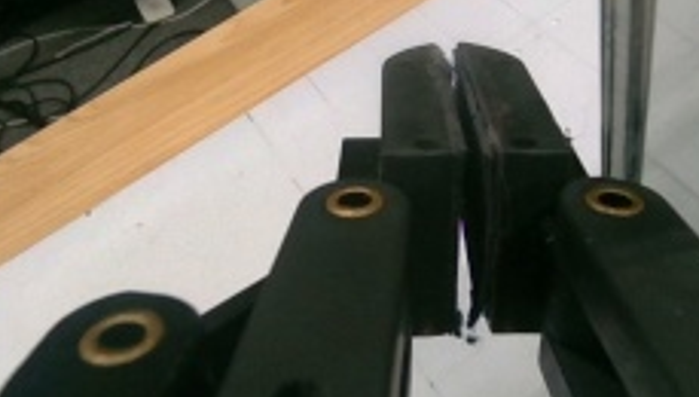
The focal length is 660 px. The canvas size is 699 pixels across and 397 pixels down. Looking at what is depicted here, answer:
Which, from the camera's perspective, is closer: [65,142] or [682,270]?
[682,270]

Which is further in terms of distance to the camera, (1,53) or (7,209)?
(1,53)

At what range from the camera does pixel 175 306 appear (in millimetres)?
69

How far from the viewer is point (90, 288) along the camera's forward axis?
26.9 centimetres

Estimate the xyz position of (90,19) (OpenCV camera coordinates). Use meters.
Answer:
(-0.640, -0.445, 1.670)

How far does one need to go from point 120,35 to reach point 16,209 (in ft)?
4.571

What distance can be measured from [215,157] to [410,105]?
0.202m

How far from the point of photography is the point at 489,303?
0.299ft

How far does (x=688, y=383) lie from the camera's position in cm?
5.2

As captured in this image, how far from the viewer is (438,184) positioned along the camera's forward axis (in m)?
0.087

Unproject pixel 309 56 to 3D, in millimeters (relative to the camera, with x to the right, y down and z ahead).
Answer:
(-20, -73, 336)

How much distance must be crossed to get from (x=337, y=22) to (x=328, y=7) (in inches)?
0.60

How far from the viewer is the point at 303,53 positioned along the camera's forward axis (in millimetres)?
339

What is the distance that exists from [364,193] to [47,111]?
5.277 ft

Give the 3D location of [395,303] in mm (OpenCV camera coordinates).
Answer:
(5, 10, 65)

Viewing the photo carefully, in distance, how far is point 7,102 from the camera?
159.3 cm

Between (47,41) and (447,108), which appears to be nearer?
(447,108)

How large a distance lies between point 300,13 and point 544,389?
0.242m

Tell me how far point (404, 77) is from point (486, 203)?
0.099 feet

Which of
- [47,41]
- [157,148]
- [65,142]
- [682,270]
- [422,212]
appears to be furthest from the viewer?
[47,41]

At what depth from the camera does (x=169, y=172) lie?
292mm

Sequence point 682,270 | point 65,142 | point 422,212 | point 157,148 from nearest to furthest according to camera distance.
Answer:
point 682,270
point 422,212
point 157,148
point 65,142

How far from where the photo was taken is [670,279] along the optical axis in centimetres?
6.4
